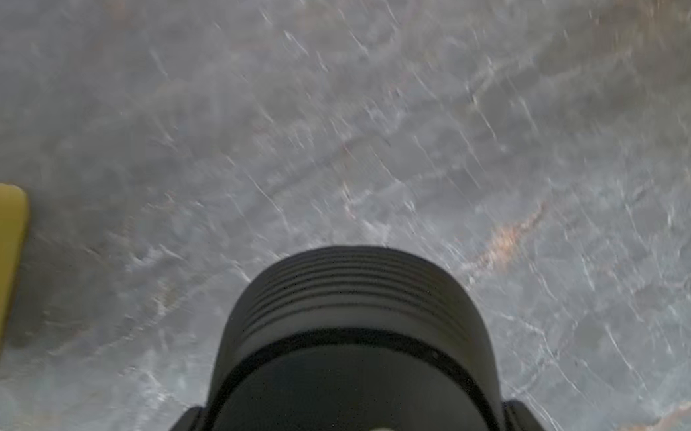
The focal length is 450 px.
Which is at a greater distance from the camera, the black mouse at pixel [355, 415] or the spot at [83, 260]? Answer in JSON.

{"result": "spot at [83, 260]"}

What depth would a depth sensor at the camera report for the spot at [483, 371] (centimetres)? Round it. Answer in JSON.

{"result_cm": 8}

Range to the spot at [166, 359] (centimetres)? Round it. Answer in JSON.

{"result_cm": 26}

